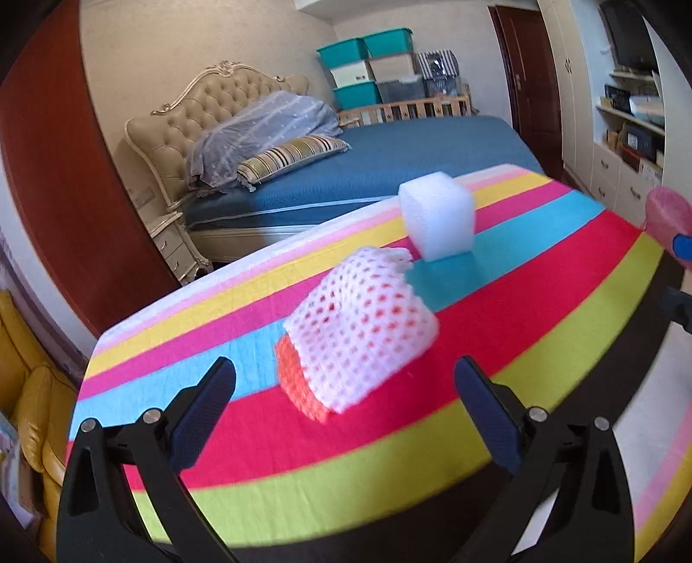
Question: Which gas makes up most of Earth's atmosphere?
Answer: Nitrogen

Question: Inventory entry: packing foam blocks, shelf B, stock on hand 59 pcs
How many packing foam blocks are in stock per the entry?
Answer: 59 pcs

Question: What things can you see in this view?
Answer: A white foam net over something orange-red, a white foam block, a striped cloth, a bed with a striped pillow, storage bins and gripper fingers.

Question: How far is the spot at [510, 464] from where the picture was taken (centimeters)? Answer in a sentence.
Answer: I'd say 5 cm.

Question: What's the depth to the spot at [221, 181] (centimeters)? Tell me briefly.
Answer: About 131 cm.

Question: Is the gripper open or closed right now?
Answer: Open

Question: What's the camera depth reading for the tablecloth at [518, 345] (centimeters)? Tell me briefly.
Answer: Close to 15 cm.

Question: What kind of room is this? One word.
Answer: Bedroom

